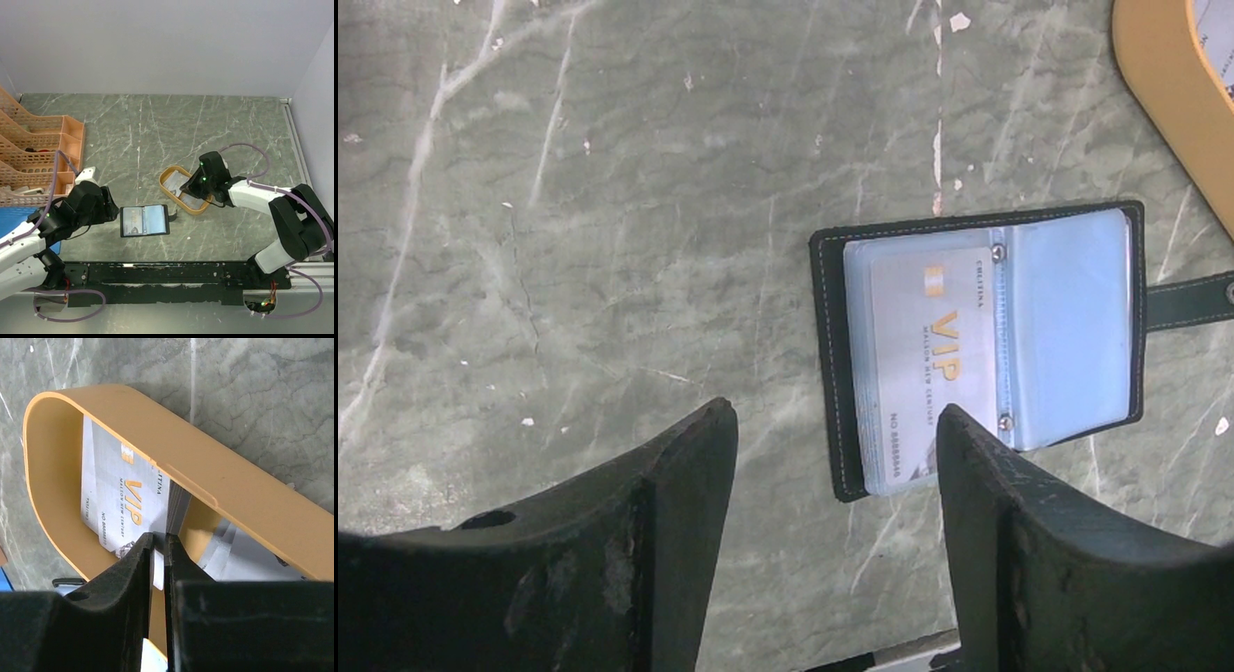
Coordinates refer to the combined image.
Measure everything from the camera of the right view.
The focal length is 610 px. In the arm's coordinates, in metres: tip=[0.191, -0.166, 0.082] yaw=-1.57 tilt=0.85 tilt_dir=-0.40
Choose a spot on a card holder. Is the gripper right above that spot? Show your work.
Card holder: at (1074, 301)
Where the gripper would land: (756, 363)
Offset right in the image: about 0.132 m
Offset up in the image: about 0.021 m
Image right, in the arm's axes = (cos(yaw), sin(yaw)) = (cos(-1.57), sin(-1.57)) = (0.001, -1.000)
Image up, in the arm's axes = (-sin(yaw), cos(yaw)) = (1.000, 0.001)
Move = offset right * image right + offset up * image up = 0.132 * (0.001, -1.000) + 0.021 * (1.000, 0.001) = (0.021, -0.132) m
Target = tip + move = (0.191, -0.166) + (0.021, -0.132) = (0.212, -0.298) m
Distance to move = sqrt(0.021^2 + (-0.132)^2) = 0.134 m
Lined up (within 0.02 m)? 0.134 >= 0.02, so no
